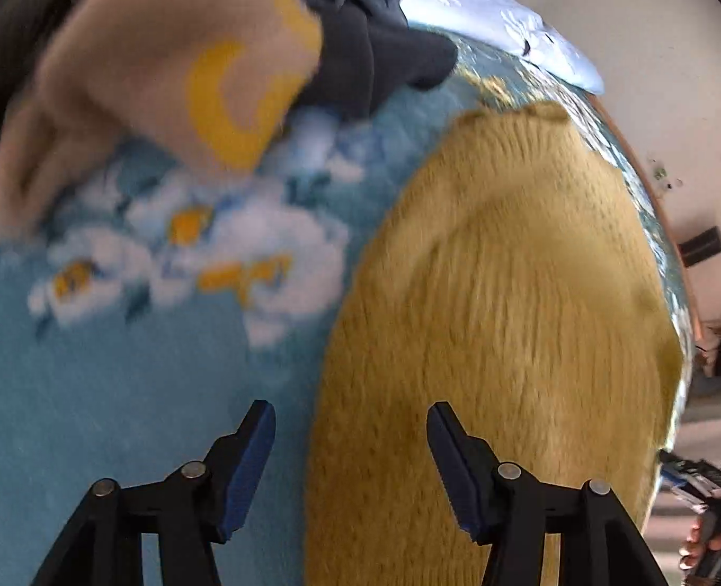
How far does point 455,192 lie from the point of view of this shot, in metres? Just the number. 0.176
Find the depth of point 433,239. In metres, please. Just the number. 0.162
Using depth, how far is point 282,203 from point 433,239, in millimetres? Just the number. 82
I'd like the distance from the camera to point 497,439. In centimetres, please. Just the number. 12.6
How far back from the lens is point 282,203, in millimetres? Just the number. 170
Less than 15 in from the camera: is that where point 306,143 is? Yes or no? Yes.
